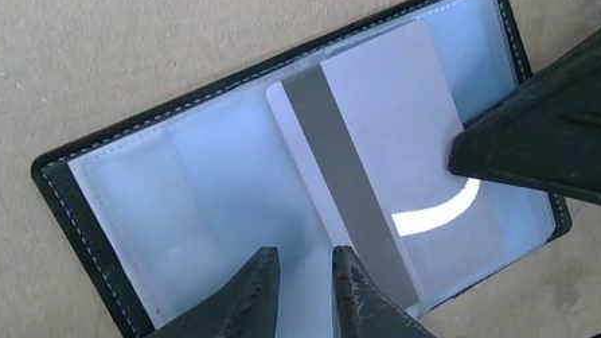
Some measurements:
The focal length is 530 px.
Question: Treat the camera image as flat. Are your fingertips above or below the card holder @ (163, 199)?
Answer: Below

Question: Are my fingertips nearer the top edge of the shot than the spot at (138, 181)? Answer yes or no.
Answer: No

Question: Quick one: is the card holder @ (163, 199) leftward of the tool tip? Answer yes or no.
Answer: Yes

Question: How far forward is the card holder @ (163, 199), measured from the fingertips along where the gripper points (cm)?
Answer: 1.4 cm

